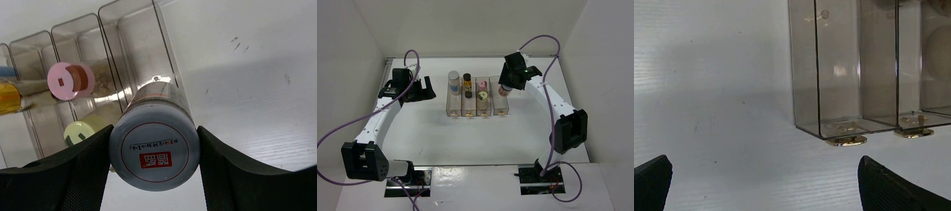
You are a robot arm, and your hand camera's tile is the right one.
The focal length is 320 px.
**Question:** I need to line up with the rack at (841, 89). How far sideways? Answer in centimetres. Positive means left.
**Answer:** -7.4

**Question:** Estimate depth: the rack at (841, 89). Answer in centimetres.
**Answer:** 33.9

